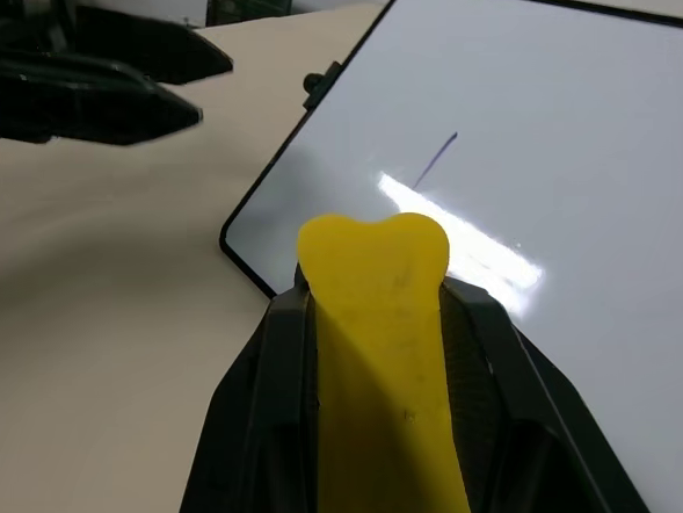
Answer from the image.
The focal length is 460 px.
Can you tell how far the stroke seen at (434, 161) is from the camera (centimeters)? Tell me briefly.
The stroke seen at (434, 161) is at a depth of 20.8 centimeters.
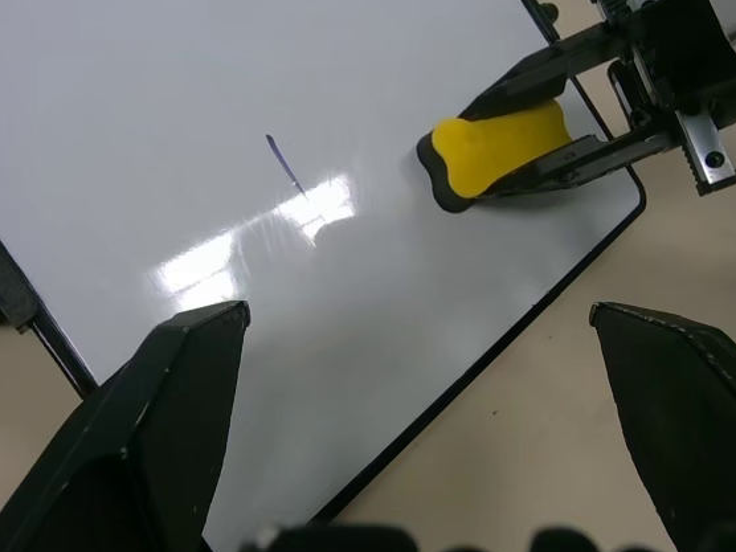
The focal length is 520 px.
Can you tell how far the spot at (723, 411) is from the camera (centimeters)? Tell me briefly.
The spot at (723, 411) is at a depth of 6.5 centimeters.
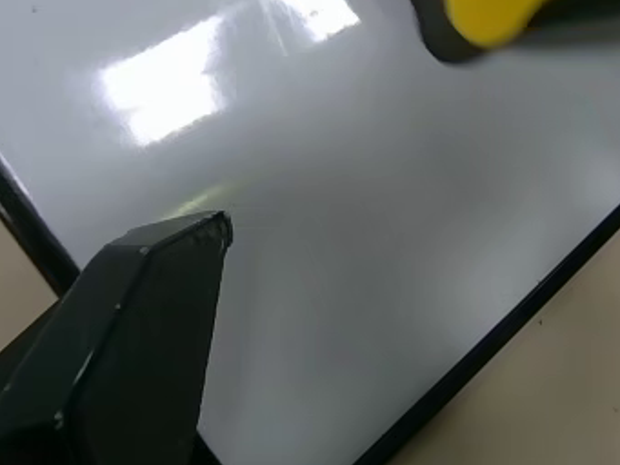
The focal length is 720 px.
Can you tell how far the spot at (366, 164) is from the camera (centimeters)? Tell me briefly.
The spot at (366, 164) is at a depth of 14.8 centimeters.
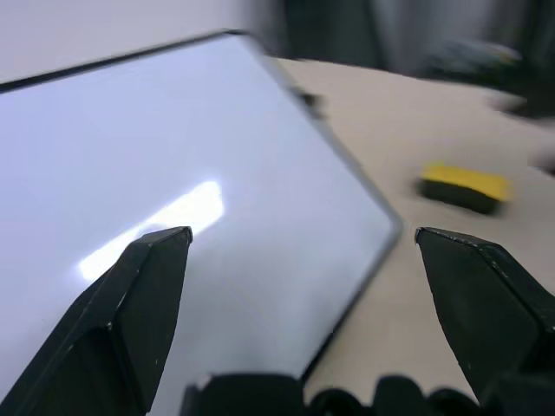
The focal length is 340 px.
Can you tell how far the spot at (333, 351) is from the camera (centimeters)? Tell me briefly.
The spot at (333, 351) is at a depth of 18.9 centimeters.
